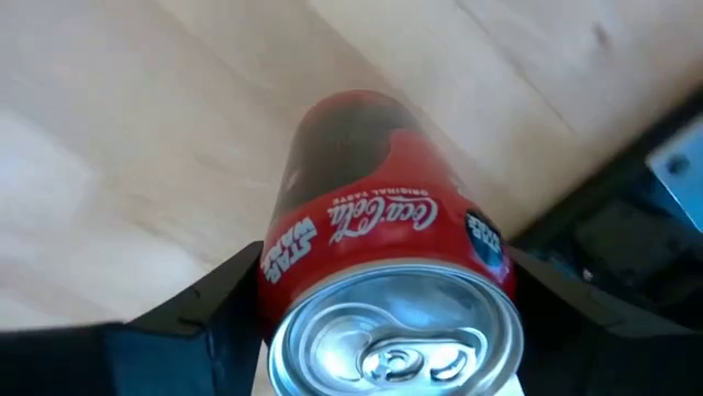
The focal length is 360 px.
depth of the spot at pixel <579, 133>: 187 millimetres.
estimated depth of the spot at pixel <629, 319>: 62 millimetres.
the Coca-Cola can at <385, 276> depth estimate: 70 millimetres.
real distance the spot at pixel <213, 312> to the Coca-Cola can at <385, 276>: 33 millimetres.
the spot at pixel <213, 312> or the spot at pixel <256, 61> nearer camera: The spot at pixel <213, 312>.
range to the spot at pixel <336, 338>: 77 millimetres.
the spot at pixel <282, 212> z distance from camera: 87 millimetres.
